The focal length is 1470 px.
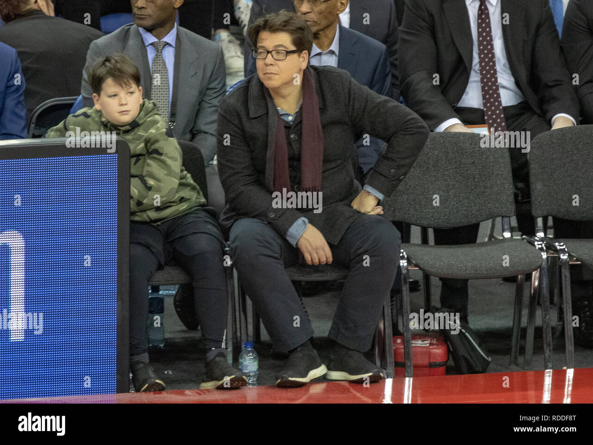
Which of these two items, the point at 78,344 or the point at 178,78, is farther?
the point at 178,78

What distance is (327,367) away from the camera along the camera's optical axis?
17.3 feet

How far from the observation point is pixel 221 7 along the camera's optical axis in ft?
30.1

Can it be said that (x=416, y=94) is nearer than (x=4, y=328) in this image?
No

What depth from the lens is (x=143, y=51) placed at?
22.9 feet

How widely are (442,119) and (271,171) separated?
5.28ft

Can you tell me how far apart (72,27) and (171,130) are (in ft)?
4.97

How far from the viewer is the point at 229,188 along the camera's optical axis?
564cm

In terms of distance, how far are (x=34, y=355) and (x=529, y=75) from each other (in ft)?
13.8

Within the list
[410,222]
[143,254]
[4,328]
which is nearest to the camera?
[4,328]

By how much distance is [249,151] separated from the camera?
5699 mm

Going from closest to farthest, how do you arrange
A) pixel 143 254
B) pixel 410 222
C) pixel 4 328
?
pixel 4 328, pixel 143 254, pixel 410 222

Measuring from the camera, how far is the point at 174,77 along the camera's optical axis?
6.99m

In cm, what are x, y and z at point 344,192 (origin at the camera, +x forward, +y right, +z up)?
(579, 19, 12)

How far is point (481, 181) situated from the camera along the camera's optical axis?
652 cm

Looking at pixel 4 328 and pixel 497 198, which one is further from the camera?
pixel 497 198

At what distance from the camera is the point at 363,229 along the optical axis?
17.6ft

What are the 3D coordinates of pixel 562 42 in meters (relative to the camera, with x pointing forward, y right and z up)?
(7.67, 1.39, 0.94)

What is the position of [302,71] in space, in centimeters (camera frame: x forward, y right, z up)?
(574, 2, 59)

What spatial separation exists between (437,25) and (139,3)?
4.83 ft

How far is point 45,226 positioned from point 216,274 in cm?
155

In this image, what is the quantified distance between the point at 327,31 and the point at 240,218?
6.29ft

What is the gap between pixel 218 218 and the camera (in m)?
6.27
